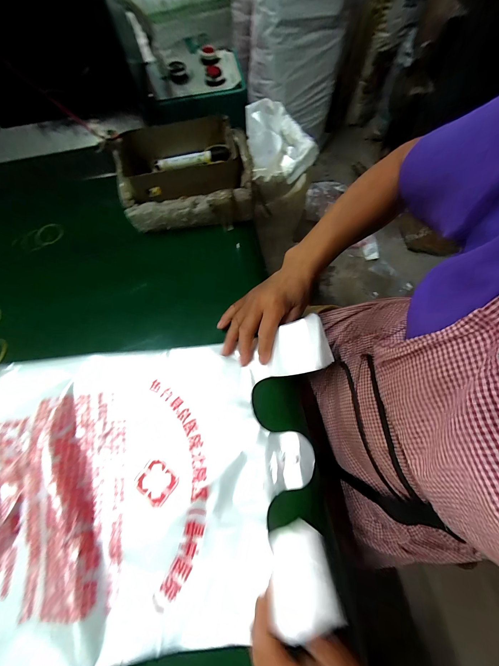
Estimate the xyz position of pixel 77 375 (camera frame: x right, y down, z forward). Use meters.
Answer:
(-0.219, 0.054, 0.318)

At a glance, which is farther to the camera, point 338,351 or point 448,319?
point 338,351

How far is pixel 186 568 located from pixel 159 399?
178mm

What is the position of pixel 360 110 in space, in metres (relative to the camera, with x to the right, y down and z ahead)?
(0.601, -1.203, 1.359)

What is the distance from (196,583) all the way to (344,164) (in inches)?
63.96

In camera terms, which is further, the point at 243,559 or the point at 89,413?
the point at 89,413

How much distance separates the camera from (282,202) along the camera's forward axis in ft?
2.384

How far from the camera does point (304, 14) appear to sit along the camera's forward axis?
0.927 meters

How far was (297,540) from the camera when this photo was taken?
211mm

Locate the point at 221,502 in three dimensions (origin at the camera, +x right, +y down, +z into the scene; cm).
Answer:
(-3.1, 18.5, 26.9)

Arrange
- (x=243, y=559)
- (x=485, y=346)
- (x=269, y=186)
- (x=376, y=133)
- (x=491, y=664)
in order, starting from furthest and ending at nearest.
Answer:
(x=376, y=133)
(x=491, y=664)
(x=269, y=186)
(x=243, y=559)
(x=485, y=346)

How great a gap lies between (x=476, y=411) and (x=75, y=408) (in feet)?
1.313

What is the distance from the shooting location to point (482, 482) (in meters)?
0.166

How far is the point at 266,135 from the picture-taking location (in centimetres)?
70.6

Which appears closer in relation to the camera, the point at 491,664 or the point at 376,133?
the point at 491,664

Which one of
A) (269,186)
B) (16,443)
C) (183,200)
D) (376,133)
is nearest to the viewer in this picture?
(16,443)

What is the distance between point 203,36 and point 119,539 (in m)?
1.288

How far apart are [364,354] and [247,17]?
154.8 centimetres

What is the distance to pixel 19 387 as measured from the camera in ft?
1.033

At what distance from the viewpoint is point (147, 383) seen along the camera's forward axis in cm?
32.2

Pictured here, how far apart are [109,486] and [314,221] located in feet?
4.199

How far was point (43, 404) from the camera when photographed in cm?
30.5

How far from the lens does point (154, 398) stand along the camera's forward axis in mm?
316
